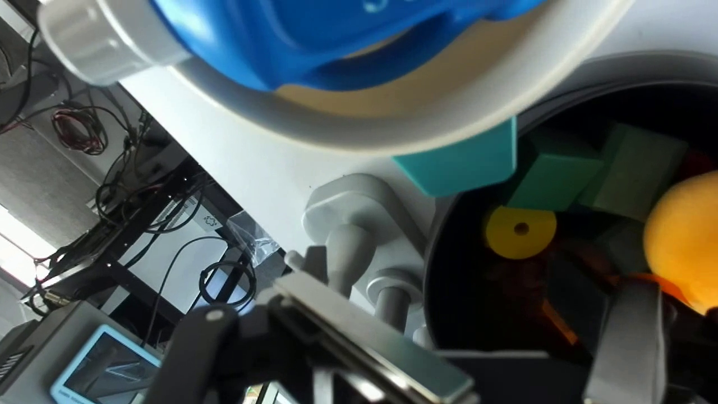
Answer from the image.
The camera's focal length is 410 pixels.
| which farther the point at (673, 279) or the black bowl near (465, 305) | The black bowl near (465, 305) |
